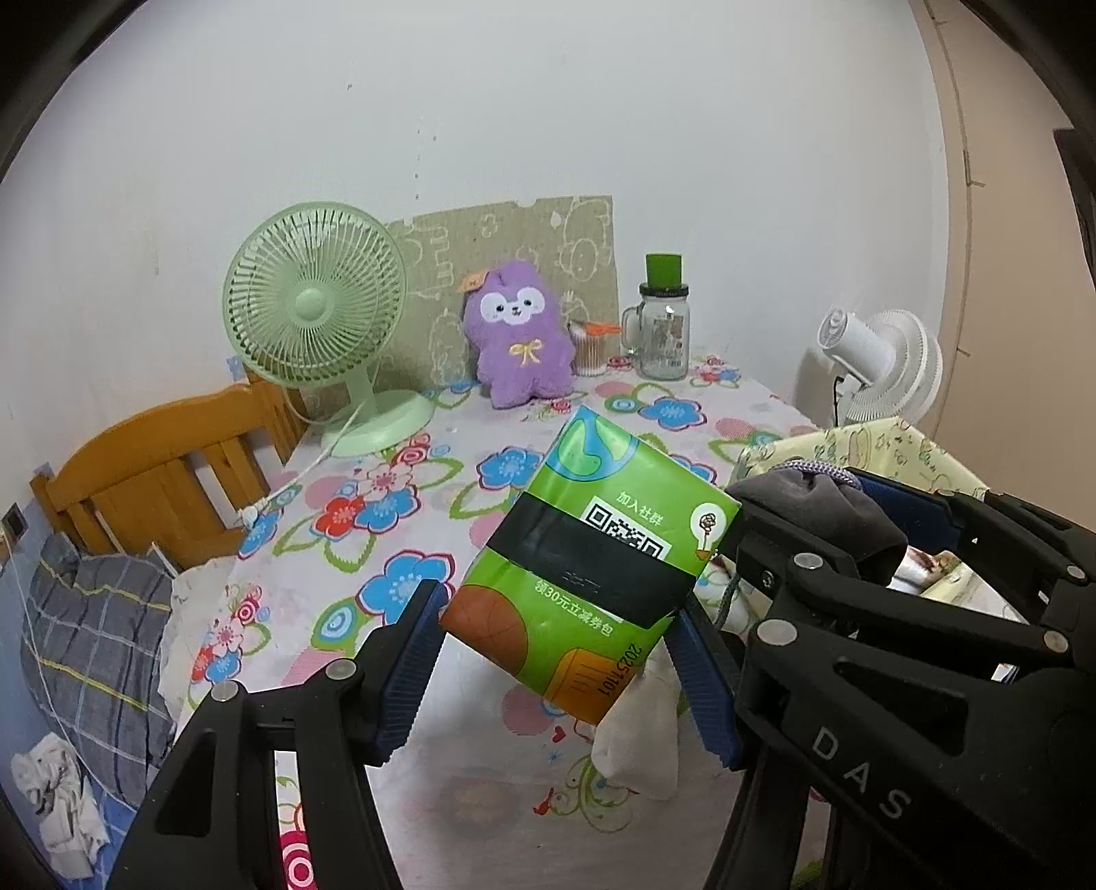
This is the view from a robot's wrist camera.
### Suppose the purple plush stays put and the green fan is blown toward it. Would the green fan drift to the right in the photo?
Yes.

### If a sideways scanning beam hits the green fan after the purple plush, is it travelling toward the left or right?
Left.

